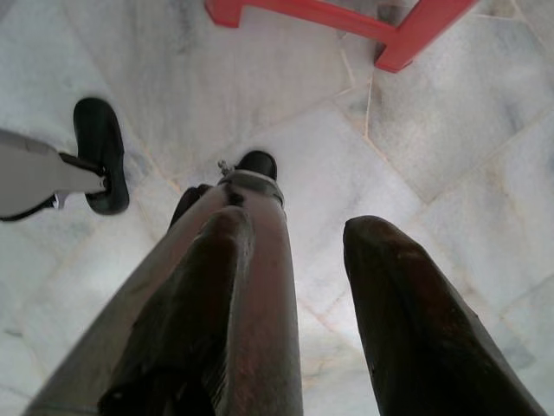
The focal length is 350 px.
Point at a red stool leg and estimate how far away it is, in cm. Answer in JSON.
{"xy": [223, 12], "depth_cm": 52.5}
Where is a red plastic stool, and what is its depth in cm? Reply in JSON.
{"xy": [431, 16], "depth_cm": 38.9}
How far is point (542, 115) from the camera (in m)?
0.602
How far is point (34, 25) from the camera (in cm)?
54.7
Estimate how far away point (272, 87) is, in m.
0.577
